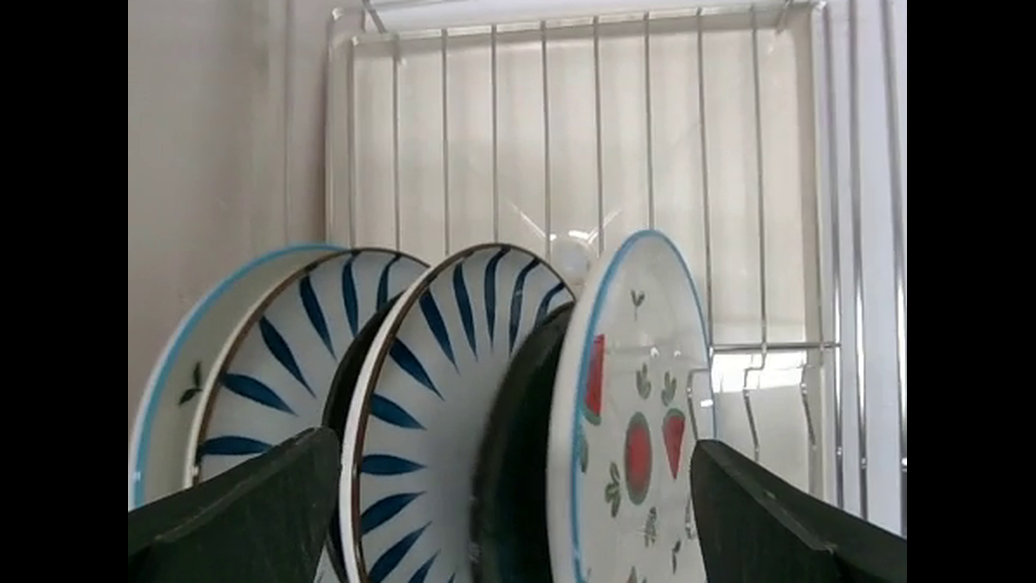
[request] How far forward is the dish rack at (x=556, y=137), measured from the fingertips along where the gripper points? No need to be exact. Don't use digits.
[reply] twenty-nine centimetres
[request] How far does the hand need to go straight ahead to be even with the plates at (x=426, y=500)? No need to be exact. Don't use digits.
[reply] five centimetres
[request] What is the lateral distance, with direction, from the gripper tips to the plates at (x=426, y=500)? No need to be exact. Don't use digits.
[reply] left by four centimetres
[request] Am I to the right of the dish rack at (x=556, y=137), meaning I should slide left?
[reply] no
